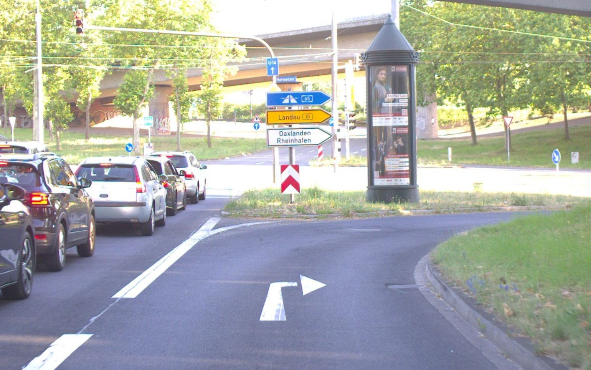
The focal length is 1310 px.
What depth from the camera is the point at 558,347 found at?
8.93 metres

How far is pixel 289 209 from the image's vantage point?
30937 millimetres

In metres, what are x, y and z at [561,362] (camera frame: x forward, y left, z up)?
(8.58, -1.73, -1.14)

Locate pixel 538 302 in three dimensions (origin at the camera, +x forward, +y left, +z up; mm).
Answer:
(11489, -2119, -1022)

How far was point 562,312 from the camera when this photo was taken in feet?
33.9

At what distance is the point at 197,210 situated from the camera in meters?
32.2

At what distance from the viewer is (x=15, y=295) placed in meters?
13.7

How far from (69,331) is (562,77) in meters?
70.8

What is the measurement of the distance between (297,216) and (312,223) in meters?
2.34

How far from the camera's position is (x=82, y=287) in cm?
1454

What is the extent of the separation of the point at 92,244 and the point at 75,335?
9.14 m

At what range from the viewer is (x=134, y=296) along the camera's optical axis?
45.0ft

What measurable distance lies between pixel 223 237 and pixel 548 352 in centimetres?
1504

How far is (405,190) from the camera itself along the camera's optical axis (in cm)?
3757

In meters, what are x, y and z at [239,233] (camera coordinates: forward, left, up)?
(24.96, 1.07, -0.92)

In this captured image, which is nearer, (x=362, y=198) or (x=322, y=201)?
(x=322, y=201)

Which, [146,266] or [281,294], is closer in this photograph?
[281,294]

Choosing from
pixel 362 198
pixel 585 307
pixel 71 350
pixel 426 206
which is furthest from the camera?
pixel 362 198

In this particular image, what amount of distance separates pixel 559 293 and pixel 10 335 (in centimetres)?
501

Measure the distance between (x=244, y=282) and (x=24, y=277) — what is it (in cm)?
285

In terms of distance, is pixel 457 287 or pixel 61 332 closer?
pixel 61 332

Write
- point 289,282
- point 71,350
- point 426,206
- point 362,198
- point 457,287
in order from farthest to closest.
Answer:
point 362,198, point 426,206, point 289,282, point 457,287, point 71,350

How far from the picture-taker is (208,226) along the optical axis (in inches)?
1048
